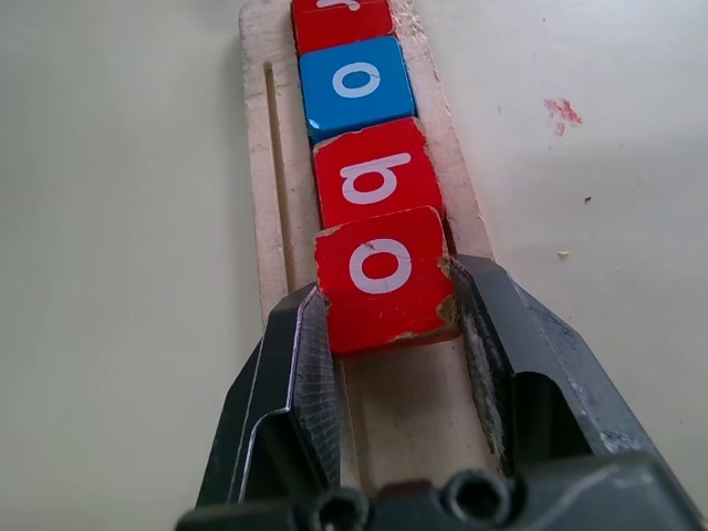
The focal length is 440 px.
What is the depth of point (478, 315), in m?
0.075
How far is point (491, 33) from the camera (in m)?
0.145
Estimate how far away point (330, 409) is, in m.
0.083
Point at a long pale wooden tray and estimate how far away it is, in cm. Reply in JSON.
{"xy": [409, 415], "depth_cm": 10.4}
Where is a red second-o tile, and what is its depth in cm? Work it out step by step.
Location: (374, 170)
Endpoints: (317, 182), (431, 166)
Size in pixels = √((431 − 317)² + (182 − 166)²) = 115 px
Actual size ≈ 3.1 cm
Distance from the camera = focal length × actual size ÷ size in pixels = 440 × 3.1 ÷ 115 = 11.9 cm
